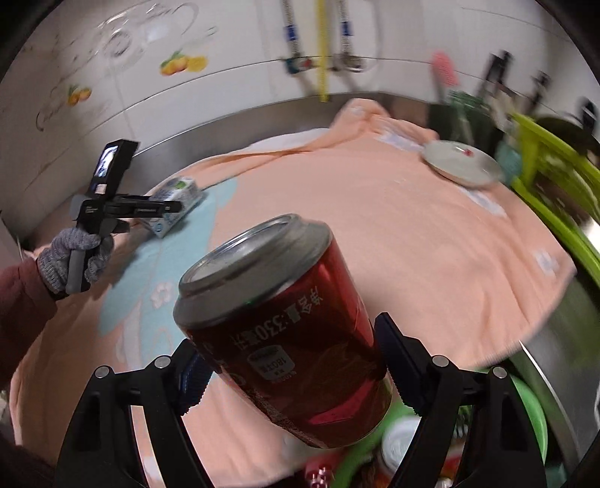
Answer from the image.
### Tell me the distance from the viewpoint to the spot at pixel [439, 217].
About 27.6 cm.

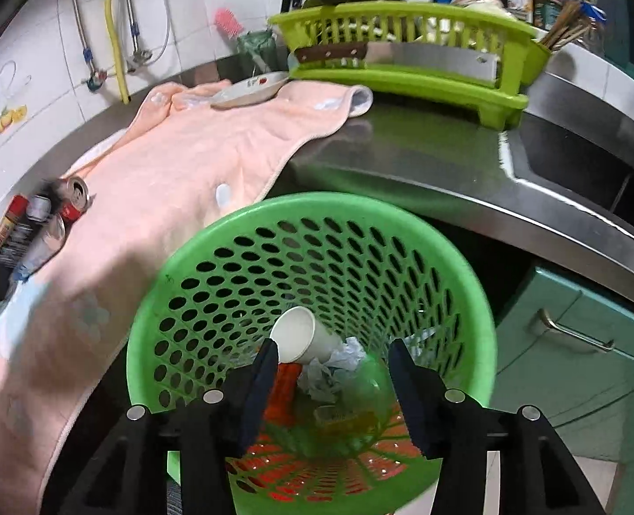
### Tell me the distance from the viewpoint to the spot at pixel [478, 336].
About 14.5 cm.

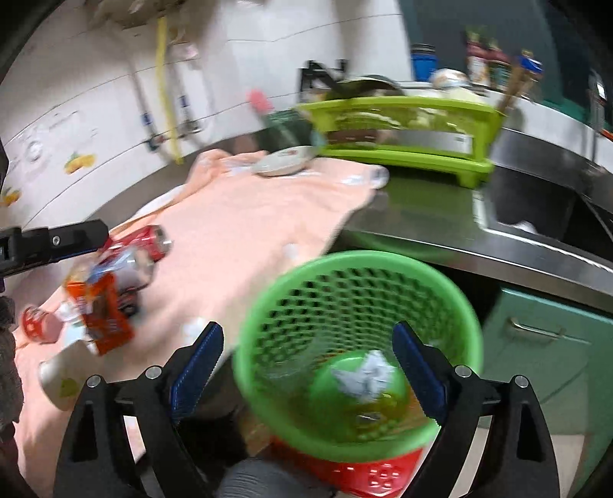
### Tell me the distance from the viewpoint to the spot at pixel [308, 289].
About 34.2 cm.

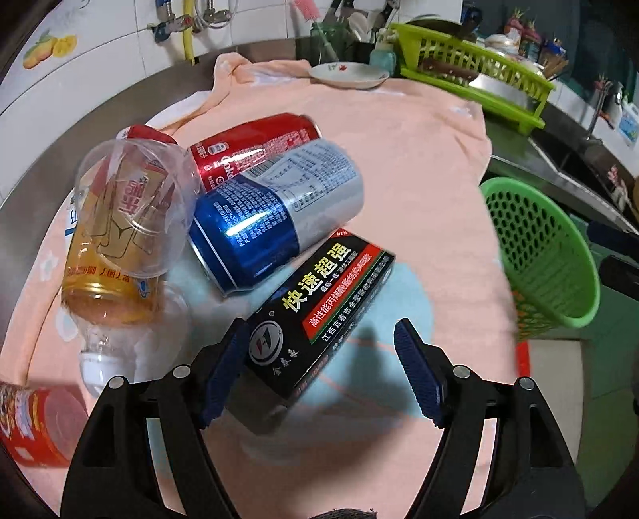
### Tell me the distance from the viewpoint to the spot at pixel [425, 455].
About 9.6 cm.

